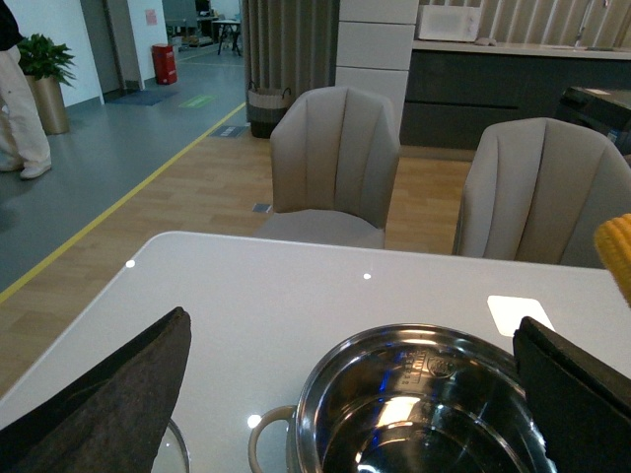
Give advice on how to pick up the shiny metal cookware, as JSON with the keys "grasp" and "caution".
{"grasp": "hold it by the loop handle on its side or by the rim", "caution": "keep it level and avoid scratching the polished metal"}
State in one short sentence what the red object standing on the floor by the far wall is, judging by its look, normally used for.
It looks like a fire equipment box, which normally holds extinguishers for putting out fires.
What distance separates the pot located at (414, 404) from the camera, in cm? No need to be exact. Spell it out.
Forty centimetres.
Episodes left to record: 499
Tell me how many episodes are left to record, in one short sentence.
There are 499 episodes left to record.
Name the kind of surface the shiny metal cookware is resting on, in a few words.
A white tabletop
